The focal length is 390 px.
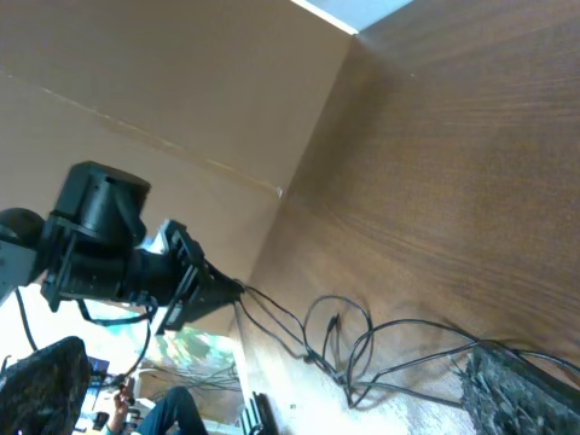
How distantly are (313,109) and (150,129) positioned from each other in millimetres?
379

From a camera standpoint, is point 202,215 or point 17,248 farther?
point 202,215

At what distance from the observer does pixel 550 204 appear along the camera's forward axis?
0.316 meters

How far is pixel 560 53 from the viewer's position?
1.187 feet

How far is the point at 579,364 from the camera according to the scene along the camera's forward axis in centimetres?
25.5

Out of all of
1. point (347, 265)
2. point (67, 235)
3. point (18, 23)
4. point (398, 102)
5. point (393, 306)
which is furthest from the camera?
point (18, 23)

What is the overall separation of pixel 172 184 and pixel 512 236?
0.723 metres

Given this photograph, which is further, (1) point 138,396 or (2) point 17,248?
(1) point 138,396

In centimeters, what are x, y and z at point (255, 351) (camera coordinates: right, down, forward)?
(-6.9, 26.5, 77.8)

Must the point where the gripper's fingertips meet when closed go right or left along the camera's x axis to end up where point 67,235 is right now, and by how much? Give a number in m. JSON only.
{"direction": "left", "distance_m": 0.194}

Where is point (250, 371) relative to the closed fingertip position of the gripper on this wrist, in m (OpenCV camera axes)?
(-0.075, 0.267, 0.670)

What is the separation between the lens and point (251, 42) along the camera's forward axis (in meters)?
0.872

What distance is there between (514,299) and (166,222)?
1.233 feet

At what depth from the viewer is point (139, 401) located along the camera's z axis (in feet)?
6.905

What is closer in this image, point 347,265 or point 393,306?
point 393,306

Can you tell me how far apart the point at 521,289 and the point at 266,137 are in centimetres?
70.1

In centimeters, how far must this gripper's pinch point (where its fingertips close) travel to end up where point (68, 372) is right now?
4.8

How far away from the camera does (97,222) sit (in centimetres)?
34.2

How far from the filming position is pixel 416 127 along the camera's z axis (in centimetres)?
54.2

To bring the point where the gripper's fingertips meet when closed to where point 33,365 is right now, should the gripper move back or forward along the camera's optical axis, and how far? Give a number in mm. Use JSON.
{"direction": "back", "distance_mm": 21}

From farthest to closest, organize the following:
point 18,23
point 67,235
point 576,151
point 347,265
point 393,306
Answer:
point 18,23 → point 347,265 → point 393,306 → point 67,235 → point 576,151

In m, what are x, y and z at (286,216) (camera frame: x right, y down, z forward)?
(-0.008, -0.001, 0.902)

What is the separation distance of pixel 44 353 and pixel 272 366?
64.5 cm

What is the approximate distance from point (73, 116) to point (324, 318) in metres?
0.663

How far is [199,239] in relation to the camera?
93.5 centimetres

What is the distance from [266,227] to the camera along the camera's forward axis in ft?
3.182

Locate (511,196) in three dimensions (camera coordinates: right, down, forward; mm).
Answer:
(198, -19, 354)
